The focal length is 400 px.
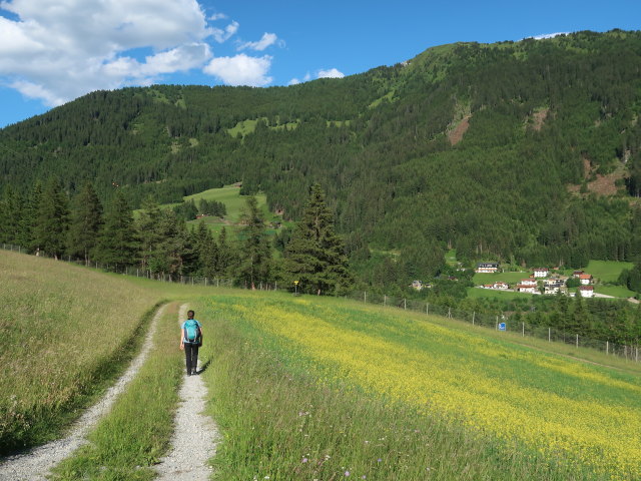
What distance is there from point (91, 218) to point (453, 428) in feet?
225

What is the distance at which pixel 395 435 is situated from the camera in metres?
6.34

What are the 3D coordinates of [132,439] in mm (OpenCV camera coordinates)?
(-2808, 2973, 6008)

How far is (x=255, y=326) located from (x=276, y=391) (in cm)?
1545

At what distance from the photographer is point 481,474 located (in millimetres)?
5637

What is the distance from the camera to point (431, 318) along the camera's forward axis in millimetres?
46312

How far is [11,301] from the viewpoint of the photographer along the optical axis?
15.5 m

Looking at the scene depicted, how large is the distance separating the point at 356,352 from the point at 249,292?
3448cm

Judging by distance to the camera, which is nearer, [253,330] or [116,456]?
[116,456]

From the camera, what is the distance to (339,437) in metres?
6.03

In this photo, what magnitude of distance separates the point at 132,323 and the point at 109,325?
9.02ft

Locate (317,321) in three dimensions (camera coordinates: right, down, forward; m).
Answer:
(-0.19, 6.05, 30.16)

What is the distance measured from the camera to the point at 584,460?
30.3ft

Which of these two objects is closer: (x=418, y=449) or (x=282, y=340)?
(x=418, y=449)

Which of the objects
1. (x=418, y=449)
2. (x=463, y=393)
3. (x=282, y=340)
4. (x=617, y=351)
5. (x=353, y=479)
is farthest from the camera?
(x=617, y=351)

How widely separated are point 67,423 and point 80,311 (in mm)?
12230

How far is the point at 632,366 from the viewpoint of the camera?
141ft

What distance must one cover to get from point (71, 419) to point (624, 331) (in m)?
90.0

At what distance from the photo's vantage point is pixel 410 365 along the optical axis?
19.1 meters

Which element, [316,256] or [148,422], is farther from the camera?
[316,256]

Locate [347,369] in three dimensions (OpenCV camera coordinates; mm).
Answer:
(963, 4668, 14570)

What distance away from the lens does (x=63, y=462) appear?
5.28m

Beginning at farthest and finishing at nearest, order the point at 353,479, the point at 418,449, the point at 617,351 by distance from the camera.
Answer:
the point at 617,351
the point at 418,449
the point at 353,479
